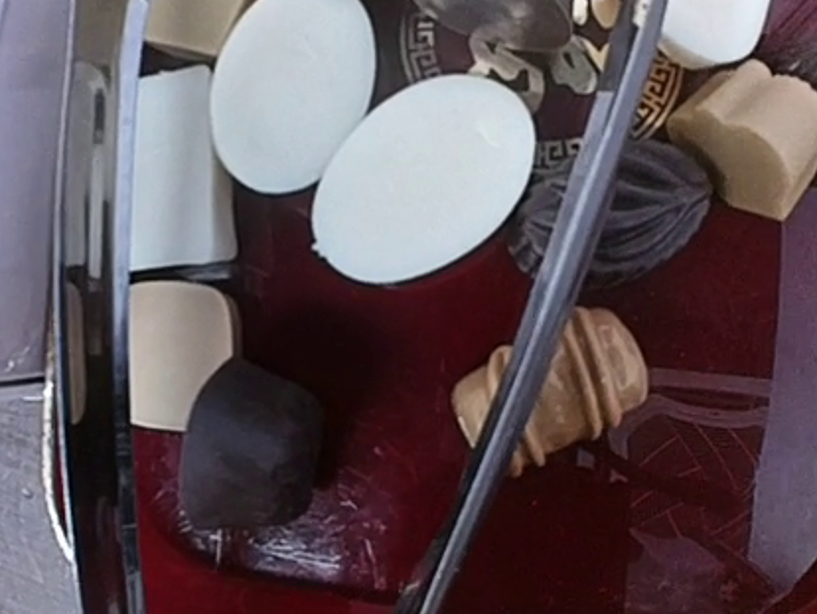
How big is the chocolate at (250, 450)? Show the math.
Physical size ≈ 2.6 cm
Opposite edges: (238, 527), (264, 369)
Size in pixels = √((264 − 238)² + (527 − 369)²) = 160 px
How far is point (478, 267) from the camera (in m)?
0.118
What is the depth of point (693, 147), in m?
0.103
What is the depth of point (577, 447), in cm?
11.4
